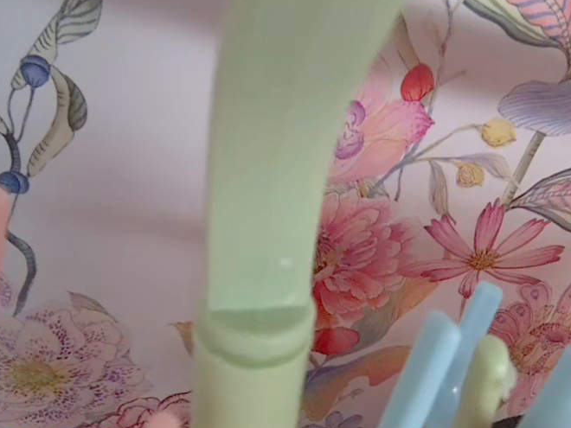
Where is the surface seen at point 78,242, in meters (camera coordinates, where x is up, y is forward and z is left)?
(-0.018, 0.345, 0.108)

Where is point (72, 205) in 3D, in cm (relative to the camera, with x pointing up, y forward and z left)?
(0.1, 33.3, 10.5)

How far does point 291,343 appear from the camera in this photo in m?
0.082

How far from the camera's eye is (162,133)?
316mm

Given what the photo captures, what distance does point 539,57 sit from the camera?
310 millimetres

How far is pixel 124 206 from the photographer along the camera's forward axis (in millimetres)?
336

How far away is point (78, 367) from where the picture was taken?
393 millimetres

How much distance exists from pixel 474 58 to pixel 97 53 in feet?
0.590

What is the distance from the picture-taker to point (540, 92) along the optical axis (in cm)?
32.0

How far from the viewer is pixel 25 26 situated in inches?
11.28

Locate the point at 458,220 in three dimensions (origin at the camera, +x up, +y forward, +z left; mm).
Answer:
(-4, 361, -111)

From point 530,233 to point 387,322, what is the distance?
11.5 centimetres

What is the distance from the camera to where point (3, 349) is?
1.239 ft

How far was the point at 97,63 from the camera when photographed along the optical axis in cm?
29.6
